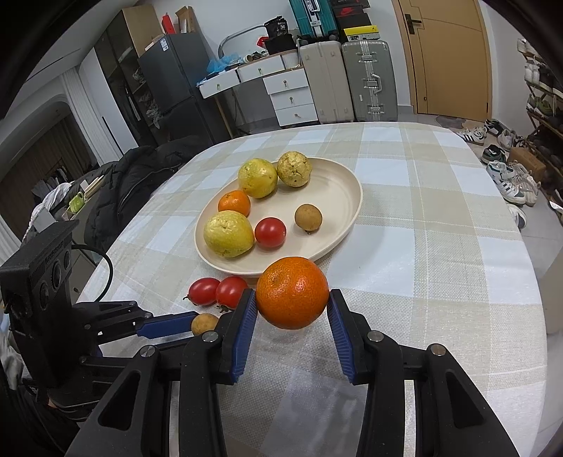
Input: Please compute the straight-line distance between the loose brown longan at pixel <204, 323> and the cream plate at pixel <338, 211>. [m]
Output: 0.183 m
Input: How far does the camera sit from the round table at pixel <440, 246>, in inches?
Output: 7.0 in
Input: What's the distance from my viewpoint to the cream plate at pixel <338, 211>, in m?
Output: 0.244 m
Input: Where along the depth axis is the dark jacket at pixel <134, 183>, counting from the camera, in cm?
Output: 65.4 cm
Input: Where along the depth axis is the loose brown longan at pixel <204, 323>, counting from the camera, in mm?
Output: 157 mm
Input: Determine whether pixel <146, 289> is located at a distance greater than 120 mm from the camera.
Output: yes
